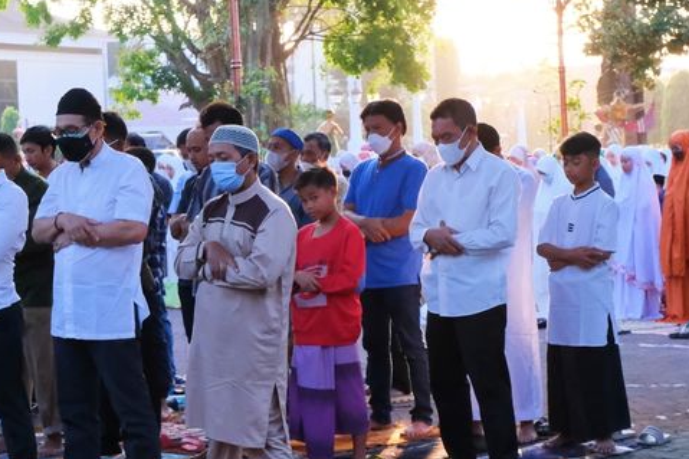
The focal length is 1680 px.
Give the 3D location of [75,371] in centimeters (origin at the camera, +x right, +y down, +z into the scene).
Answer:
(-129, 68, 804)

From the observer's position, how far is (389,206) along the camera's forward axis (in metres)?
10.6

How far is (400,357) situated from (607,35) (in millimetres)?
19623

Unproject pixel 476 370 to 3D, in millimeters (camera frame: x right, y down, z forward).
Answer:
(676, 720, 8563)

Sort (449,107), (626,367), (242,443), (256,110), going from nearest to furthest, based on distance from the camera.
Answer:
(242,443), (449,107), (626,367), (256,110)

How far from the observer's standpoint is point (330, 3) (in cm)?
3545

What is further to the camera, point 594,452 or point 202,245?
point 594,452

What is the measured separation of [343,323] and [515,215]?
3.92 ft

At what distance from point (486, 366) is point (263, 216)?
1731mm

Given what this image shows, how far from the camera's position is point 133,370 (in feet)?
26.2

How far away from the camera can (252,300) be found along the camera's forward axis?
7.43m

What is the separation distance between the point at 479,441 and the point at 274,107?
2510 centimetres

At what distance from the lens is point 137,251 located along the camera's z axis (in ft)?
26.8

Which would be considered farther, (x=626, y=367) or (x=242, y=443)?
(x=626, y=367)

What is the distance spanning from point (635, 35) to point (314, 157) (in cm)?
1961

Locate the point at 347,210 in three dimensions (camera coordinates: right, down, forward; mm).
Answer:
(19, -122, 10922)

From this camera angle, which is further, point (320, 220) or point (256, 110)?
point (256, 110)

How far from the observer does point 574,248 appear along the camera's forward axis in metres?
9.50

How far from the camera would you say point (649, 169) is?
63.1ft

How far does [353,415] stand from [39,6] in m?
26.8

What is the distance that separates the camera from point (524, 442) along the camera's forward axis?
33.1ft

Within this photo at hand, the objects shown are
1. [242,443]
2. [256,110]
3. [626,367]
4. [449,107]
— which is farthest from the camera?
[256,110]

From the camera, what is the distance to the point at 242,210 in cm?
749
